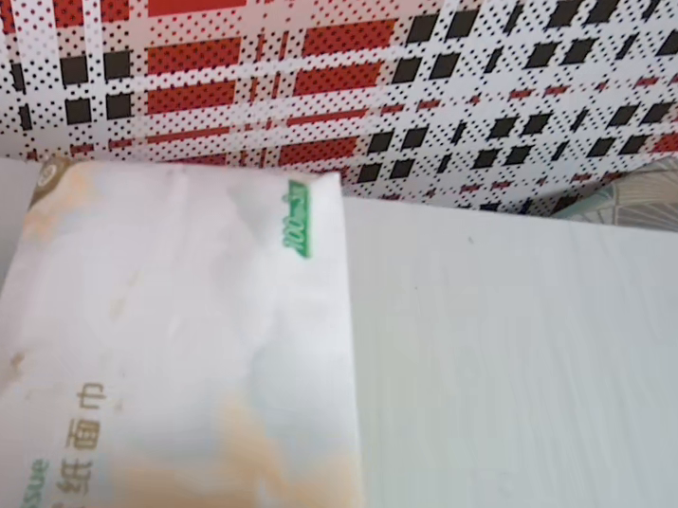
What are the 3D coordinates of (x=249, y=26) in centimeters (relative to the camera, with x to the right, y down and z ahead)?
(-6.5, -14.9, 46.3)

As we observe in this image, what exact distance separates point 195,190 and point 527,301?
0.129 m

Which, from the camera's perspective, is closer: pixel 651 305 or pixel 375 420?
pixel 375 420

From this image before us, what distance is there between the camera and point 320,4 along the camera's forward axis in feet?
1.556

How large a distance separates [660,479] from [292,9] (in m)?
0.355

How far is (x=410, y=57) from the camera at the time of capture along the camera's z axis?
545mm

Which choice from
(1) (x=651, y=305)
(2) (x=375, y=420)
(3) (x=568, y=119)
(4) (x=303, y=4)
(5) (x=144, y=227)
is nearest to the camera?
(5) (x=144, y=227)

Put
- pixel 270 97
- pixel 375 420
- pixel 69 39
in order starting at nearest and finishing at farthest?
pixel 375 420
pixel 69 39
pixel 270 97

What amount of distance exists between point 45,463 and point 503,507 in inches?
5.21

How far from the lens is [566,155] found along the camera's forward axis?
70.2 centimetres

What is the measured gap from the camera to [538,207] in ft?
2.462

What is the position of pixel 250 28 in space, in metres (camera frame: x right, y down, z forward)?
(-0.064, -0.148, 0.465)

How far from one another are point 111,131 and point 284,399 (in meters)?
0.397

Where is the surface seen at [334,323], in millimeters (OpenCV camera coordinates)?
(-2, 15, 155)

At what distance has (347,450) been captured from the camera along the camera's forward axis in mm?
133

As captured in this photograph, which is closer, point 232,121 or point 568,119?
point 232,121

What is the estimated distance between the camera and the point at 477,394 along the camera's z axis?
0.219 meters

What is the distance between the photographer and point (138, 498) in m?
0.110

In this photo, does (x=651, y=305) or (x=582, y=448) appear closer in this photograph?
(x=582, y=448)

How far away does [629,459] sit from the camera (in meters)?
0.217

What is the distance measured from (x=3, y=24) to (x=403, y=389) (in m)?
0.336

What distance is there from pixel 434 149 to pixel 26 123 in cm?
35.9

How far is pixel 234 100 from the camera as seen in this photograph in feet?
1.658
